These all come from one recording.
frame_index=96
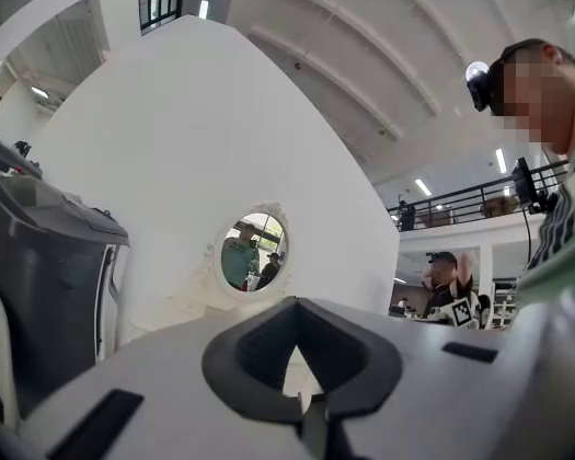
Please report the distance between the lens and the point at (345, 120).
5.0 metres
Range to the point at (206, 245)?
1.0 metres
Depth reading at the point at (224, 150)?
1.1 metres
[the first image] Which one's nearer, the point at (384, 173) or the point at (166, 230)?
the point at (166, 230)
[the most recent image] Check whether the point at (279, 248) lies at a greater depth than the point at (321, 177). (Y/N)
N
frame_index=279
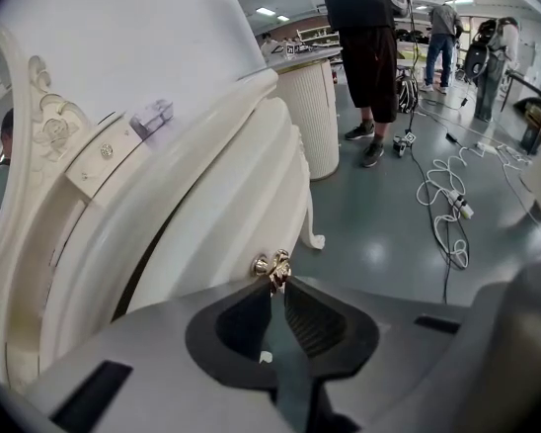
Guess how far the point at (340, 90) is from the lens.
1.9 metres
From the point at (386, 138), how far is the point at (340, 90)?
1.7 metres
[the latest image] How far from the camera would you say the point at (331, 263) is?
0.7 metres
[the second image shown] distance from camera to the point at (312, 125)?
0.7 metres
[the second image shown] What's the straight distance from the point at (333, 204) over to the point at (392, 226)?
0.4 metres
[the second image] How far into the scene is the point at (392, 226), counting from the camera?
0.7 metres
